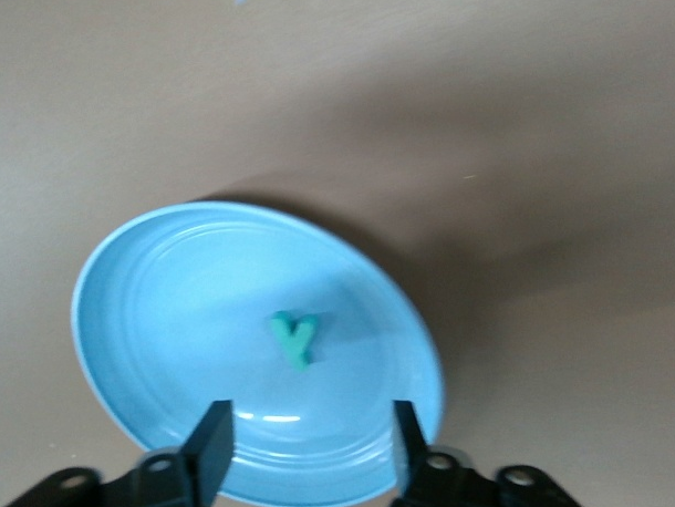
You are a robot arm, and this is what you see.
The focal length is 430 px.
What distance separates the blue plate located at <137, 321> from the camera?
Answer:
237 mm.
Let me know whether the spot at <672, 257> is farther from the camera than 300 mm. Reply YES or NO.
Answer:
NO.
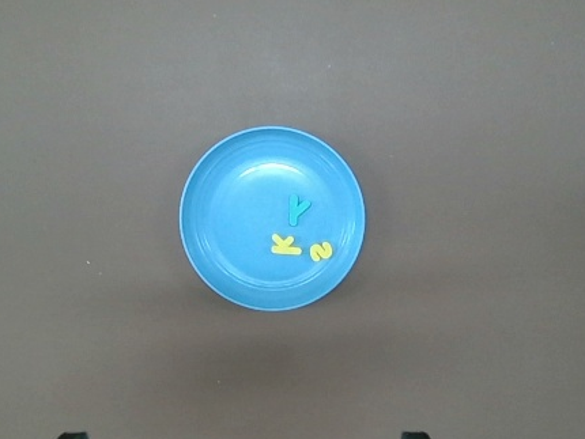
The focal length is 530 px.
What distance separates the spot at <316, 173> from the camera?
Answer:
571 mm.
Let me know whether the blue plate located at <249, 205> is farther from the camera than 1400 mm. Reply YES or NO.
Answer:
NO.
